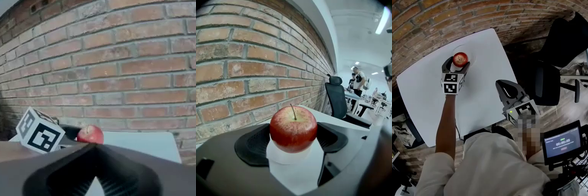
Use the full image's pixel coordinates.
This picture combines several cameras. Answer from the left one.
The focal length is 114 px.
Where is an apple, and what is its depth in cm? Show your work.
Location: (90, 135)
Edges: (77, 132), (104, 135)
Span in pixels = √((104 - 77)² + (135 - 132)²) = 27 px
Actual span ≈ 7.5 cm
Depth = focal length · actual span / span in pixels = 114 · 7.5 / 27 = 31.7 cm
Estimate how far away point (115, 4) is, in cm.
32.6
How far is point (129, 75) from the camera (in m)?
0.392
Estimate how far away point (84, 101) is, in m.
0.478
